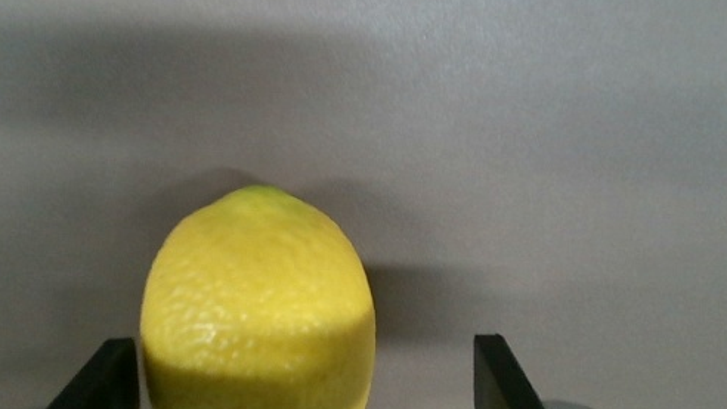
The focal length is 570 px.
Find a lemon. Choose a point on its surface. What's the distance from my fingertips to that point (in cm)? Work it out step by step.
Where the fingertips would meet: pixel (307, 344), depth ~ 16.4 cm
Lemon: pixel (257, 310), depth ~ 13.1 cm
Ahead = object depth - fingertip depth = 13.1 - 16.4 = -3.3 cm
Right of the fingertips ~ -0.9 cm
Down from the fingertips ~ -2.0 cm
Distance = sqrt(ahead**2 + right**2 + down**2) = sqrt((-3.3)**2 + (-0.9)**2 + (-2.0)**2) = 4.0 cm
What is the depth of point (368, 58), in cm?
16.9
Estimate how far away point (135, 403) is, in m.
0.15
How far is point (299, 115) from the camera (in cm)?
17.2
